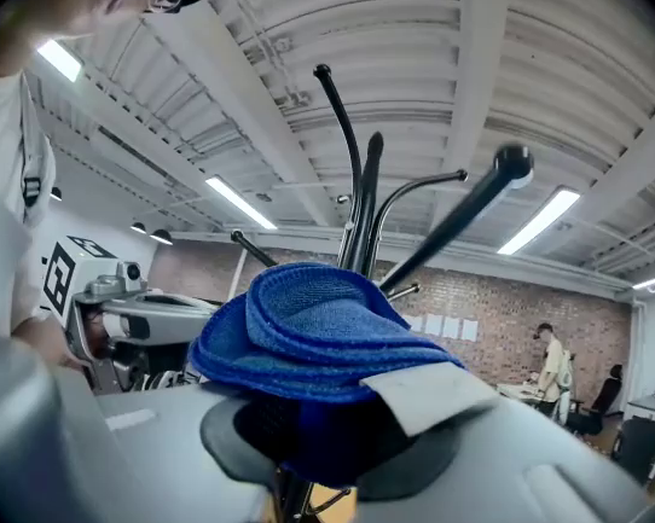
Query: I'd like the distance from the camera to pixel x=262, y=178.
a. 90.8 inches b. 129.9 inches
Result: a.
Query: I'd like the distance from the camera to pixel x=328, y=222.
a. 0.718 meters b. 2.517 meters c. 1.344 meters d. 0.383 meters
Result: b.
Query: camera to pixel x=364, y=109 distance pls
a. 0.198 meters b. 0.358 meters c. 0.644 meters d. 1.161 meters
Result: d.
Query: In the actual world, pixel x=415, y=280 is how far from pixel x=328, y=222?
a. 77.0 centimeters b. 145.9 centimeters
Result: b.
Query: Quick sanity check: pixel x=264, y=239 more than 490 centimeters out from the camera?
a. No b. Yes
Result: a.
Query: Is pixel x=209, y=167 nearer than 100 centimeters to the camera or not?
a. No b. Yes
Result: a.
